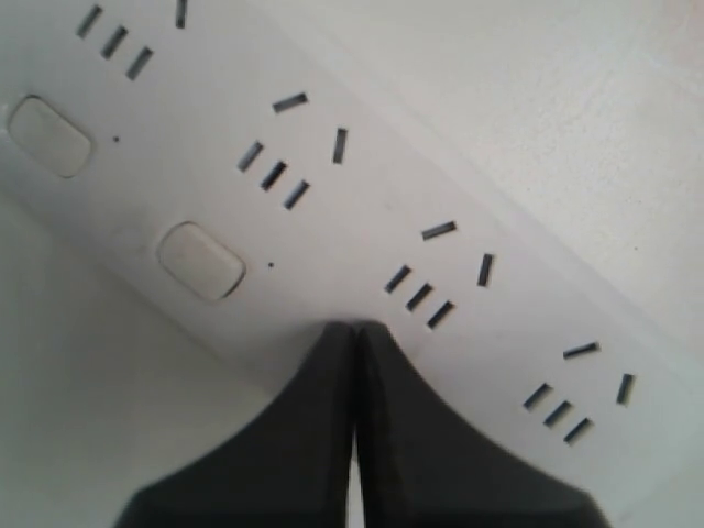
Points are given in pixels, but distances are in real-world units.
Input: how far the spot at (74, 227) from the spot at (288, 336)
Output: 2 in
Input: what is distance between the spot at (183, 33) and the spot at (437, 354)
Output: 3 in
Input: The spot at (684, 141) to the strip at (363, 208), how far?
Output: 3 in
